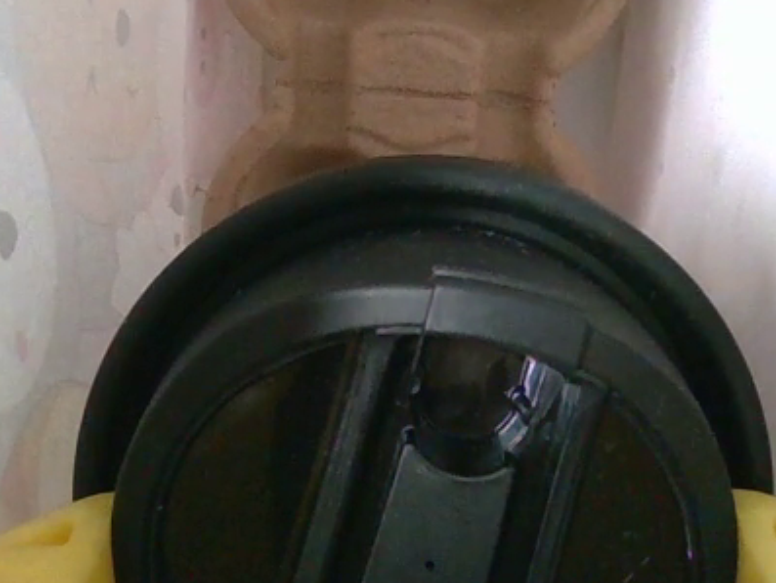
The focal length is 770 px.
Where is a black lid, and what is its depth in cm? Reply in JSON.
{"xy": [423, 425], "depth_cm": 7.8}
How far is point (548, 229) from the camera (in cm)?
9.1
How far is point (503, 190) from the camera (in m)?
0.089
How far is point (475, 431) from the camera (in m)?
0.079
